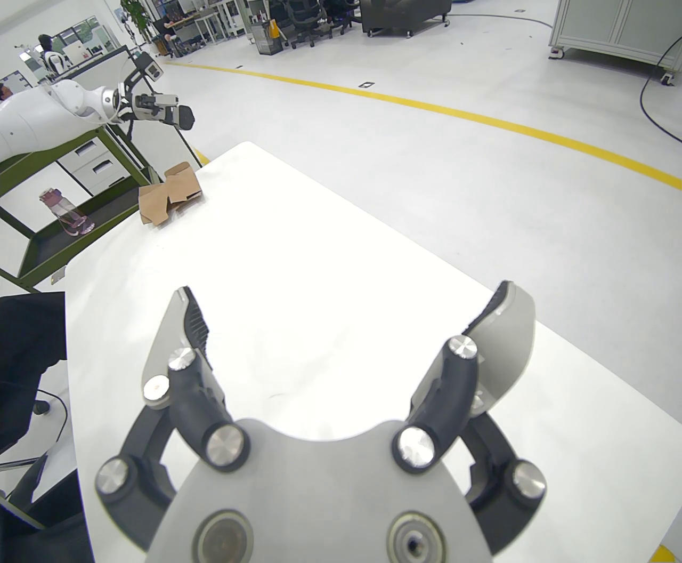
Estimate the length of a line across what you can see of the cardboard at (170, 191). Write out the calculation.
True size ≈ 15.3 cm
Opposite edges: (140, 211), (195, 177)
Size in the image = √((195 - 140)² + (211 - 177)²) = 65 px
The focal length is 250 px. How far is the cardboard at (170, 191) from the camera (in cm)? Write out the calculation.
Depth = focal length × true size / size in the image = 250 × 15.3 / 65 = 58.8 cm
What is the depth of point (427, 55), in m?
2.458
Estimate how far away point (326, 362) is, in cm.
33.2
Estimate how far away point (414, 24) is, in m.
2.762
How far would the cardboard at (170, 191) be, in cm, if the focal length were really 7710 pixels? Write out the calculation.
Depth = focal length × true size / size in the image = 7710 × 15.3 / 65 = 1814.8 cm
